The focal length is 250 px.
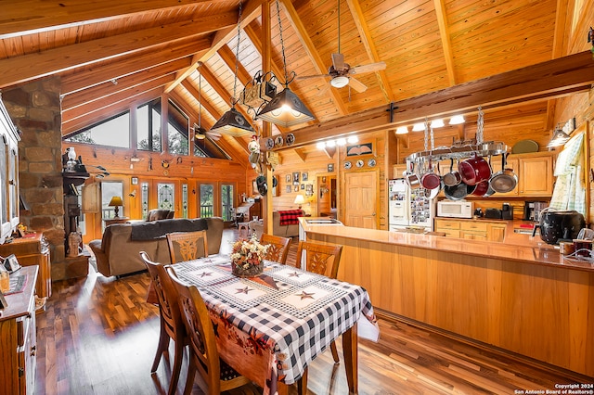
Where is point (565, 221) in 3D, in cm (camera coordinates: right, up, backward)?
(233, -21, -220)

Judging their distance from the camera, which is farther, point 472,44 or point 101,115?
point 101,115

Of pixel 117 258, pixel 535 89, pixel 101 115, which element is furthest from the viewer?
pixel 101 115

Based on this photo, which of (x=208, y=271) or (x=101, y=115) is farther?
(x=101, y=115)

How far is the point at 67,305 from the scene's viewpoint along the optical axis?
9.92ft

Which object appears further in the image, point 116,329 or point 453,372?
point 116,329

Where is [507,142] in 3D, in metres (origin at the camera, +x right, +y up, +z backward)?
(4.08, 1.07, -4.93)

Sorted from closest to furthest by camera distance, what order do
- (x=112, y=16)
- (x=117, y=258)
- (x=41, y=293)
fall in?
(x=112, y=16) < (x=41, y=293) < (x=117, y=258)

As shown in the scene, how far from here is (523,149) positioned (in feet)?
15.0

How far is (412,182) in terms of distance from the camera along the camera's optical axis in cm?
333

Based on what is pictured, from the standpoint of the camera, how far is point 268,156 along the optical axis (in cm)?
387

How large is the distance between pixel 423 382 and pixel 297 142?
291 centimetres

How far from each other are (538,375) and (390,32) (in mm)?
4706

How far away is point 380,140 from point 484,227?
301cm

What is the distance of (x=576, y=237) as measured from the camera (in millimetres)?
2143

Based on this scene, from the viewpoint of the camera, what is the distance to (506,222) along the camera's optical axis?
4.40m

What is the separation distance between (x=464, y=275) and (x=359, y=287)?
4.06 ft

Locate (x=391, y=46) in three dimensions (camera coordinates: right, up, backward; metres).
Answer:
(1.65, 2.63, -4.43)

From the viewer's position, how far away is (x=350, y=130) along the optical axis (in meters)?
3.05

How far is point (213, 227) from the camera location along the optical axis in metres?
4.92

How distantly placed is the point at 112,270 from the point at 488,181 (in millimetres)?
5070

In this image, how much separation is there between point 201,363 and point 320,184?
711cm

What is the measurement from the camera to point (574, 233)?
2.17 metres
